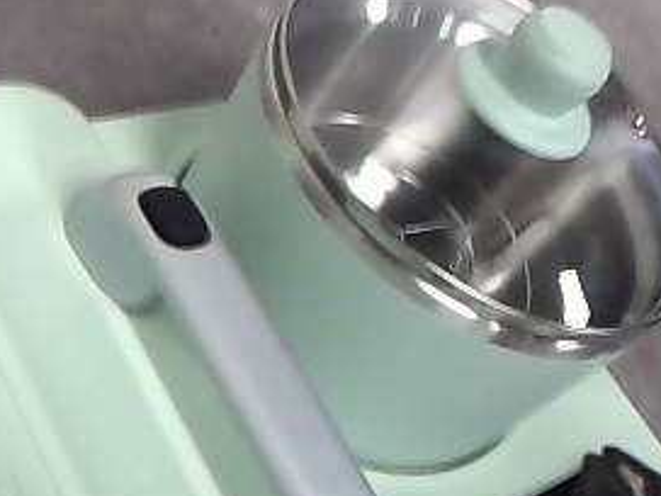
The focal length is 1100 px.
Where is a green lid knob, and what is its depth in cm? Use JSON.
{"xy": [528, 81], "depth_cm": 32.6}
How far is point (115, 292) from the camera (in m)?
0.312
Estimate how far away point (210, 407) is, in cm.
28.9
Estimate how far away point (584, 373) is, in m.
0.336
